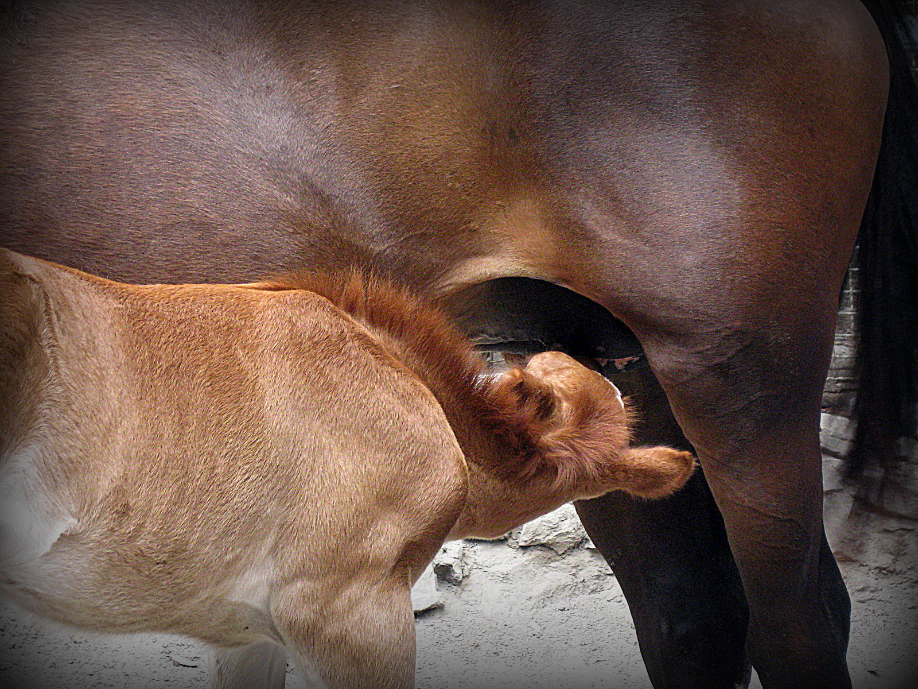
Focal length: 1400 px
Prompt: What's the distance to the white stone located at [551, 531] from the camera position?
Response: That's 2.74 m.

